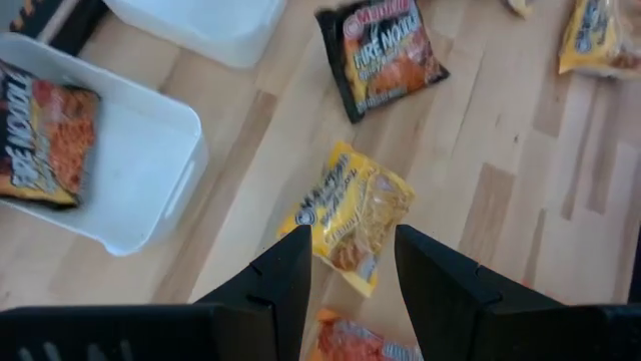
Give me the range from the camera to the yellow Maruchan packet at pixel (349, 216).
33.7 centimetres
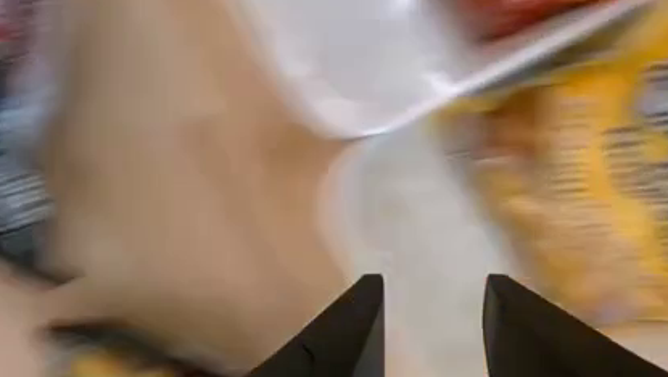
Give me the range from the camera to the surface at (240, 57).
24.6 centimetres
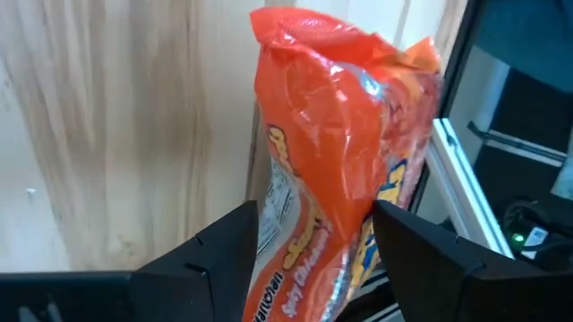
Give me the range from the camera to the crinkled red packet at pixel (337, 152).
8.1 centimetres
